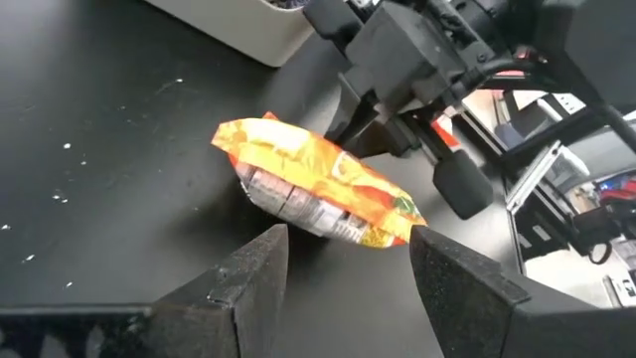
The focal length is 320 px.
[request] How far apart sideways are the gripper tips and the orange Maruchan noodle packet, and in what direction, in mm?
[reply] 16 left
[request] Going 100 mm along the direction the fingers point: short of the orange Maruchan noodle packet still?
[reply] Nope.
